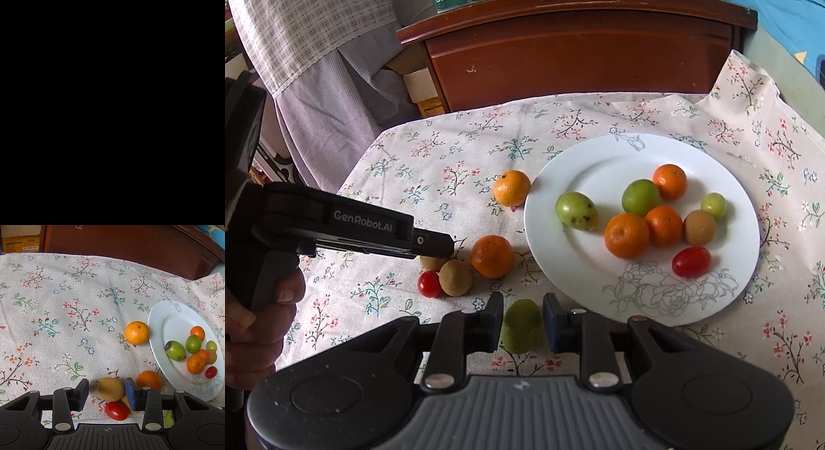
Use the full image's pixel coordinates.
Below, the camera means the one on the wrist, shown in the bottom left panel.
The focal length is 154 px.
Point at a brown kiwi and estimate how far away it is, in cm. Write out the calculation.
Position in the image: (110, 388)
Edges: (110, 377), (110, 401)
Apparent size = 401 − 377 = 24 px
Physical size ≈ 2.7 cm
Depth = focal length × physical size / apparent size = 154 × 2.7 / 24 = 17.3 cm
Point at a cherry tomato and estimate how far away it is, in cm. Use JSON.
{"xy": [115, 411], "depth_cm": 15.2}
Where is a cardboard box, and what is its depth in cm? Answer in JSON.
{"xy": [20, 233], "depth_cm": 28.2}
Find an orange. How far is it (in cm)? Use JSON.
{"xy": [148, 380], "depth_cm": 17.3}
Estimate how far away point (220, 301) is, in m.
0.326
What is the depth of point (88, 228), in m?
0.230
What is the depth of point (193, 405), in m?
0.078
